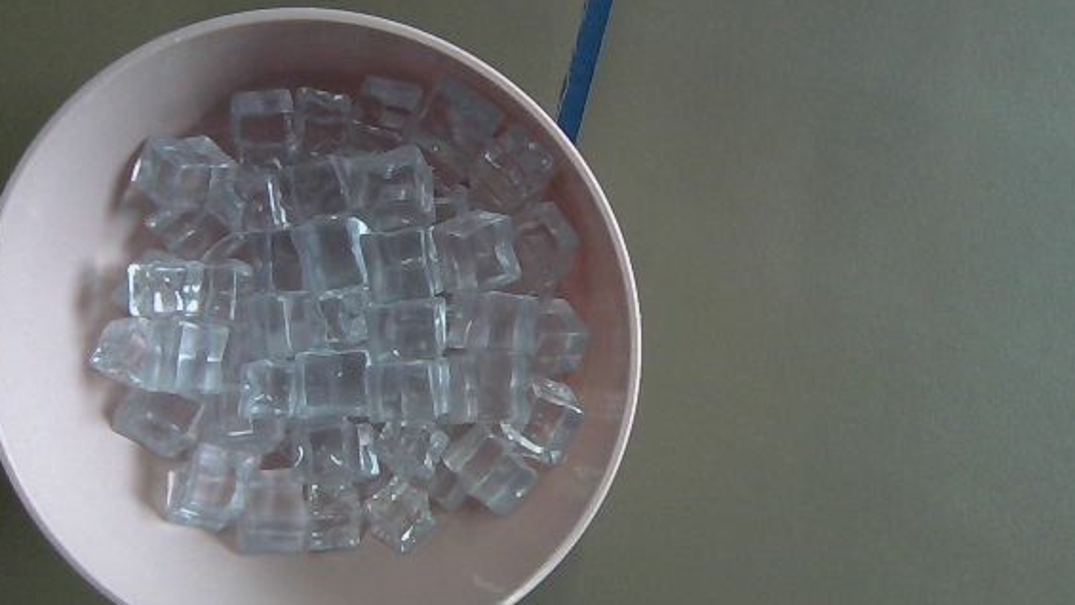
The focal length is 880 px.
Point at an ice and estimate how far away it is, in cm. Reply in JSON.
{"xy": [155, 419], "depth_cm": 30.9}
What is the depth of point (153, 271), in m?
0.300
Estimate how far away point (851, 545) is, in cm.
37.1
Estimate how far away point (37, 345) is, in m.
0.286
